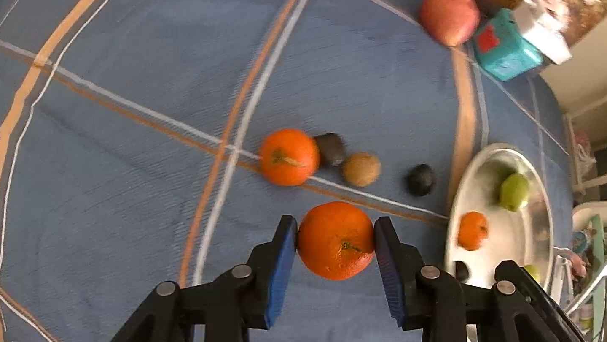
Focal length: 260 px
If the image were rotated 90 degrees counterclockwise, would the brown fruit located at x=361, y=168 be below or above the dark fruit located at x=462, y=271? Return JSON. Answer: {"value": "below"}
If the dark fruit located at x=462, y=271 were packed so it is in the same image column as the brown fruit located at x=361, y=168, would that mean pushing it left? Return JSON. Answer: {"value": "yes"}
